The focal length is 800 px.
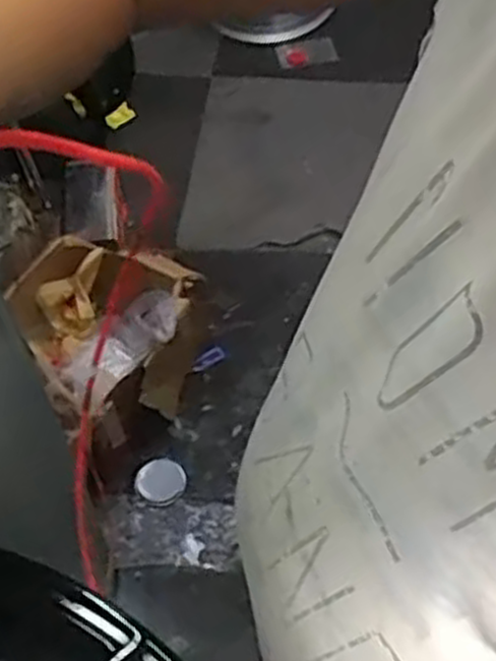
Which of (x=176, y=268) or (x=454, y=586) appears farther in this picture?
(x=176, y=268)

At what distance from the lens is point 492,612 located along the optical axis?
28.8cm

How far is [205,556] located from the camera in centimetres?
149.7

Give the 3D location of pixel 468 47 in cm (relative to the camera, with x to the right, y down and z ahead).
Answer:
(7.2, -9.3, 26.8)

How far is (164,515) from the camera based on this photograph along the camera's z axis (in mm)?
1548

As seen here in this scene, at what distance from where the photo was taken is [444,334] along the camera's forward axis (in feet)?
0.882

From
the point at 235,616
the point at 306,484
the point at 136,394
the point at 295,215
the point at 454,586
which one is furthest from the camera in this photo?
the point at 295,215

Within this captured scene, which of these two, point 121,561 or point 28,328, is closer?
point 121,561

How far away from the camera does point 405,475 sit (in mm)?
296

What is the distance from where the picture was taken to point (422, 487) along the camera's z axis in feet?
0.958

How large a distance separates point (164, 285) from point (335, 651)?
133.9 centimetres

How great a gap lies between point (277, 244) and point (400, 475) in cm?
165.4

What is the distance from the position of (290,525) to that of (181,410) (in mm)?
1316

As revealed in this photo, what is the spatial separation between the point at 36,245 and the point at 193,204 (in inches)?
15.46

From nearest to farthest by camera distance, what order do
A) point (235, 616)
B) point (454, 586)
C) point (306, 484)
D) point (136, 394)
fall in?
point (454, 586)
point (306, 484)
point (235, 616)
point (136, 394)

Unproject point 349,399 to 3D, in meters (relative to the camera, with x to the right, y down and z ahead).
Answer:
(0.042, 0.029, 0.332)

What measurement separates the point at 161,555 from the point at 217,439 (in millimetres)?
264

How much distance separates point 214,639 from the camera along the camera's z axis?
4.520 ft

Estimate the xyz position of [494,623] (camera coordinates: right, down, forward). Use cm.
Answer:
(9.1, 10.8, 28.8)

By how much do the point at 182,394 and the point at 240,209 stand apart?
49.0 centimetres

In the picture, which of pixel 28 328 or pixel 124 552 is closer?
pixel 124 552

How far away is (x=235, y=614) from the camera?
1.401 m

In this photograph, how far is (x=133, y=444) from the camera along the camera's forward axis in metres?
1.605
